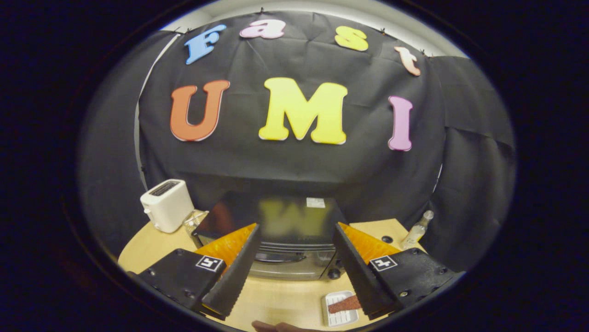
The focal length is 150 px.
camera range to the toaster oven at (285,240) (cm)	23.7
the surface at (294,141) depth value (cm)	56.3
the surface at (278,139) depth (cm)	55.5
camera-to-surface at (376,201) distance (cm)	66.0
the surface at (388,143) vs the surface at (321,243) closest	surface at (321,243)
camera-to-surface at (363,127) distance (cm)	56.4
